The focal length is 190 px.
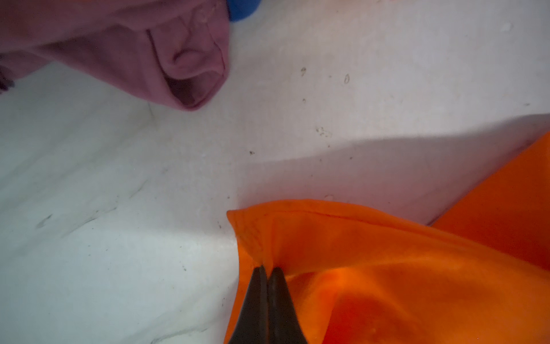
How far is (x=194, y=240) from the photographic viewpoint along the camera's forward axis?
0.387ft

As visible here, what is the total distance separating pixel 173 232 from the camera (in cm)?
11.8

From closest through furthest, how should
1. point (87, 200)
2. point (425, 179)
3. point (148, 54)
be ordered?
point (148, 54), point (425, 179), point (87, 200)

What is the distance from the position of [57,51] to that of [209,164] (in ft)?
0.255

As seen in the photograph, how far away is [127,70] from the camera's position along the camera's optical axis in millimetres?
85

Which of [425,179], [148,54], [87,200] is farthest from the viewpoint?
[87,200]

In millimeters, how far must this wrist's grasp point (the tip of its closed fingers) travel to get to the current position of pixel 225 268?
39

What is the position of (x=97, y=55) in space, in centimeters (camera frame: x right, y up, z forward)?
(-7.6, 4.7, 8.4)

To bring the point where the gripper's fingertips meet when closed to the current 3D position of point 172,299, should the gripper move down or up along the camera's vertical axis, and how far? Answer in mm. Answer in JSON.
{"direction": "down", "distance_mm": 31}

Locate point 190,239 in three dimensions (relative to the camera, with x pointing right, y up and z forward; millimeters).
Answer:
(-49, -40, 118)

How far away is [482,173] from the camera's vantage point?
9.4cm

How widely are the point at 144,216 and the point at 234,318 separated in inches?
3.35

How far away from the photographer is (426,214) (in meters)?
0.101

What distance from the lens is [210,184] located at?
0.357ft

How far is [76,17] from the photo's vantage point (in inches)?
2.47

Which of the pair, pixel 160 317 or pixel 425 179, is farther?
pixel 160 317

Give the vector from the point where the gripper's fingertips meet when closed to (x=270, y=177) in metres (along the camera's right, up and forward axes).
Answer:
(0.000, 0.047, 0.010)

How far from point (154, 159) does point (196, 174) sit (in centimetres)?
2.5

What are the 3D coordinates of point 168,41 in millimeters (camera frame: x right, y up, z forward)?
(-40, 47, 75)

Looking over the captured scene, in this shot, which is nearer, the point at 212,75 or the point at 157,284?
the point at 212,75

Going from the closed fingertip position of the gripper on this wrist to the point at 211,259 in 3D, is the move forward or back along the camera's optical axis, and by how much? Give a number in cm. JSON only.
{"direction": "forward", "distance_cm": 2.5}

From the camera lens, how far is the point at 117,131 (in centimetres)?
10.7

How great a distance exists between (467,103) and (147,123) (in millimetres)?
157

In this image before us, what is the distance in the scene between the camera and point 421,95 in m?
0.089

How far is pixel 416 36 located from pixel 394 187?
65mm

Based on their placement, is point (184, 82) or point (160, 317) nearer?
point (184, 82)

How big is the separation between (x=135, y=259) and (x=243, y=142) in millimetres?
102
